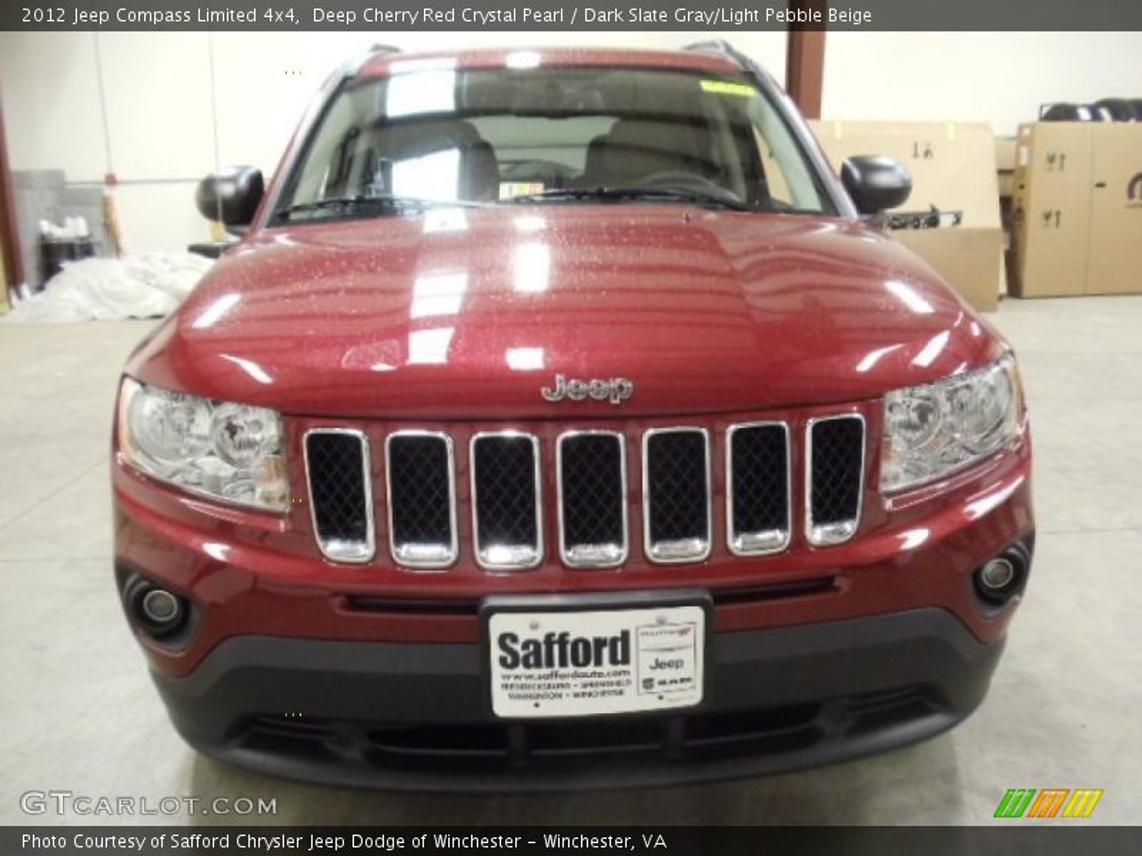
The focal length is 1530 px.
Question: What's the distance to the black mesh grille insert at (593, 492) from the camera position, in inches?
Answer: 91.1

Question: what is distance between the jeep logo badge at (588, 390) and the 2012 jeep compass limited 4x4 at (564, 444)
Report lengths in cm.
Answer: 9.0

